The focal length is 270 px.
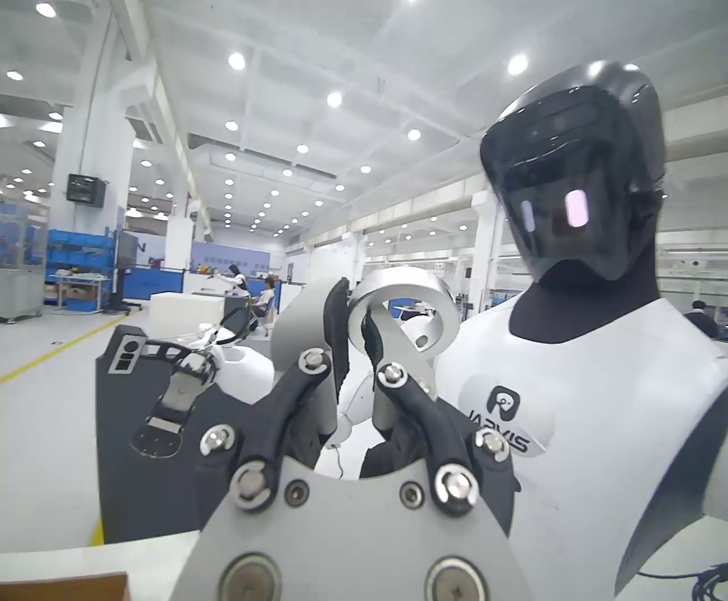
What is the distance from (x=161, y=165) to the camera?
256.14 inches

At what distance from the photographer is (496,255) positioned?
615.3 centimetres

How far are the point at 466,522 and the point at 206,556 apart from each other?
0.05 metres

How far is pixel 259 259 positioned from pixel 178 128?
11.378 ft

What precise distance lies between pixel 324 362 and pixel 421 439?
0.119 feet

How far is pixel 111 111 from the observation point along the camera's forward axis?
432.7 centimetres

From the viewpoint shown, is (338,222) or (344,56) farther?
(338,222)

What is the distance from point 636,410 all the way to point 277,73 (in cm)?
594.3

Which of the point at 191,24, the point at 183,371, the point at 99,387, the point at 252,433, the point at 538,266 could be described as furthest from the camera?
the point at 191,24

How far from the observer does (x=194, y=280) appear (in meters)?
5.89

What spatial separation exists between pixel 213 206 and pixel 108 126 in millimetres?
3170

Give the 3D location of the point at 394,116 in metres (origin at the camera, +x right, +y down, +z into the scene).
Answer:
(0.745, -3.535, 5.011)

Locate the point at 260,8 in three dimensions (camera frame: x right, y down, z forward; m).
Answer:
(-1.235, -3.873, 3.257)

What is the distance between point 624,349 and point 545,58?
515.9cm

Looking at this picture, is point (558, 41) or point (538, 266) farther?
point (558, 41)

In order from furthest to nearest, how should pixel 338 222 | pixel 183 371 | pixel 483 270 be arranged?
1. pixel 338 222
2. pixel 483 270
3. pixel 183 371

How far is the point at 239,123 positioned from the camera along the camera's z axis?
564.8 centimetres

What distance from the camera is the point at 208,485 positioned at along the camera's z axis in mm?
61

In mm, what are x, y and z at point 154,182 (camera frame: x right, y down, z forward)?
(-5221, -3154, 6810)

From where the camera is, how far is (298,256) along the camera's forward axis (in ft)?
26.08

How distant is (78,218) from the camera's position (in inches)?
173.28

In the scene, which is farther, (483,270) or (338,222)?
(338,222)

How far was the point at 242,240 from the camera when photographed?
7.70m
